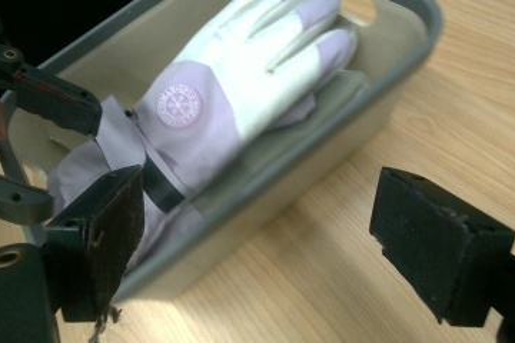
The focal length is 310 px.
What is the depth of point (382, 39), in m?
0.218
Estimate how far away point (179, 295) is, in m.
0.224
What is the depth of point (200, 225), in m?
0.150
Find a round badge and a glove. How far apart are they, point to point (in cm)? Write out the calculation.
Round badge: at (179, 102), depth ~ 20.2 cm
Glove: at (249, 67), depth ~ 19.9 cm
Gap in the image plane ~ 5.0 cm
Depth gap = 20.2 - 19.9 = 0.3 cm
Distance = sqrt(gap in the image plane**2 + depth gap**2) = sqrt(5.0**2 + 0.3**2) = 5.0 cm
